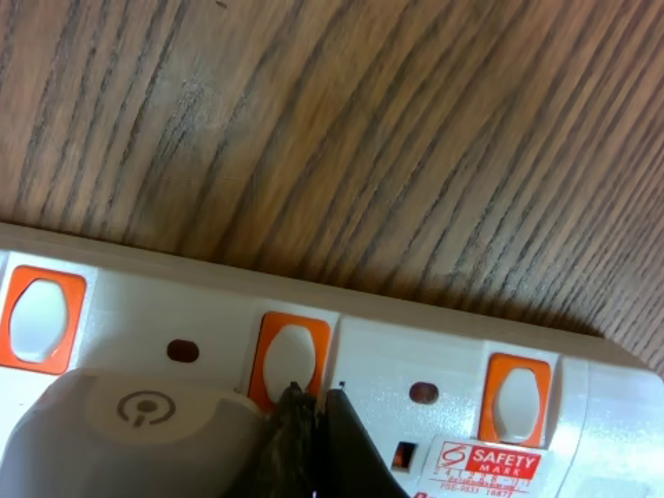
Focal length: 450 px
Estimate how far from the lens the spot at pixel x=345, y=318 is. 10.3 cm.
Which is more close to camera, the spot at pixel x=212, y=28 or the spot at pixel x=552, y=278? The spot at pixel x=212, y=28.
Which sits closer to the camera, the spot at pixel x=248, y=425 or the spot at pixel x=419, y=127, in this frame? The spot at pixel x=248, y=425.
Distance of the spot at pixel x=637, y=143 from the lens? 11.7 cm.
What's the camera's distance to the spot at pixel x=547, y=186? 11.8 cm.
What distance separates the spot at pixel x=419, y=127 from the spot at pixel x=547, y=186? 3.8 cm.
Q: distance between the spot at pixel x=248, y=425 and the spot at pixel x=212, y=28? 8.7 cm.
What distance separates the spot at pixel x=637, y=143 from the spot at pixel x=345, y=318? 8.9 cm.
